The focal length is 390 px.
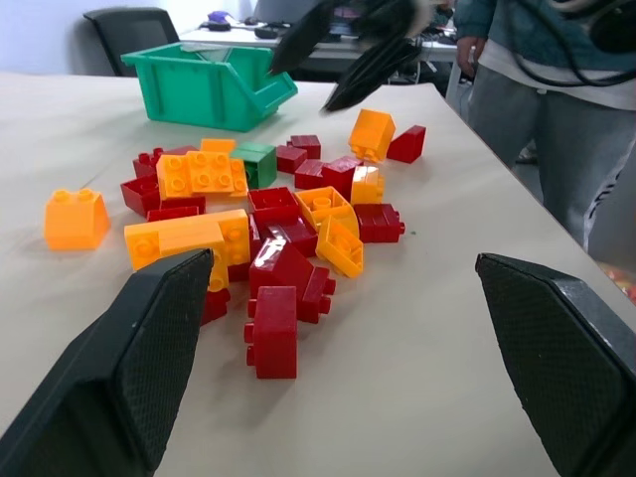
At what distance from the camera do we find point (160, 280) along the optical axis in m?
0.074

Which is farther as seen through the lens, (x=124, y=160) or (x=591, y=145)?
(x=591, y=145)

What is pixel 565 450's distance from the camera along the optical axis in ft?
0.222

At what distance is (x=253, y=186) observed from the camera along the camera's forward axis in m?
0.352

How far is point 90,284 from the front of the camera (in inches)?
9.81

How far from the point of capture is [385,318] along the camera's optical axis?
0.772ft

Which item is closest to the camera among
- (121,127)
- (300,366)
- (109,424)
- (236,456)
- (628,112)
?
(109,424)

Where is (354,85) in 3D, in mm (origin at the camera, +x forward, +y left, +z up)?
(320, -30, 126)

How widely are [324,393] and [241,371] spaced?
1.72 inches

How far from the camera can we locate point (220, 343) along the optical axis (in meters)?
0.215

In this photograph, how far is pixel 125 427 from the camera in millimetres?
61

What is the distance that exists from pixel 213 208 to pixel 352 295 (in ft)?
0.436

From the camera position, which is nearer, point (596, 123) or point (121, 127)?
point (121, 127)

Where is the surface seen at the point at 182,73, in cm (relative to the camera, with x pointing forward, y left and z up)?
(47.3, 16.5, 20.3)

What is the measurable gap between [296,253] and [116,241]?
0.145 metres

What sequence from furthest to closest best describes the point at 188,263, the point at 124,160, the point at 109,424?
the point at 124,160 → the point at 188,263 → the point at 109,424

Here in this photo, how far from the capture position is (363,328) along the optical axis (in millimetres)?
228

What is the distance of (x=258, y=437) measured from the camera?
0.565 ft

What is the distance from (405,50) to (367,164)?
0.480 ft

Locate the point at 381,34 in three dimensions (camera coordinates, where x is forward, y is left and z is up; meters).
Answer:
(0.289, -0.047, 0.153)

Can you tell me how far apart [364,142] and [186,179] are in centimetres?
18.4

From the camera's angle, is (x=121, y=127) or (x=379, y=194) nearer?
(x=379, y=194)

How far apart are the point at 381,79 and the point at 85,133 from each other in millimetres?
371
